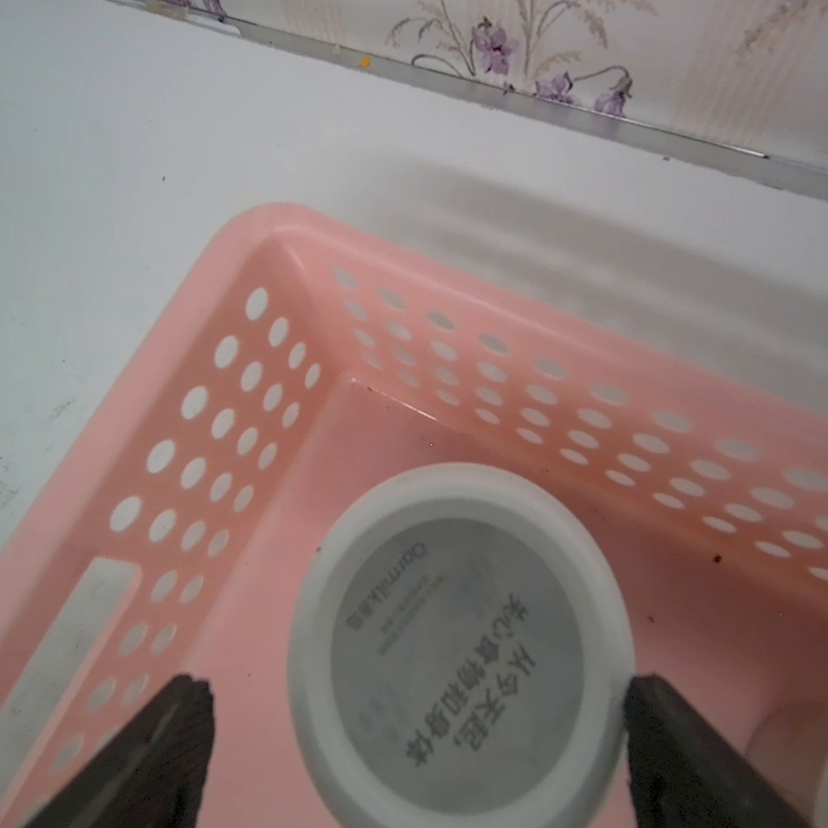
> Is the gripper going to be short of the basket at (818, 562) even after moving 2.2 cm in the direction it points? Answer yes or no.
yes
> to reach the small round white-lidded yogurt cup at (461, 659) do the jaws go right? Answer yes or no.
yes
> what's the side-to-side gap from the fingers to the basket
I need it in cm.
The left/right displacement of the basket relative to the tool tip is 11 cm to the right.
> What depth does the camera see the small round white-lidded yogurt cup at (461, 659) at (cm)?
The distance between the lens and the small round white-lidded yogurt cup at (461, 659) is 11 cm.
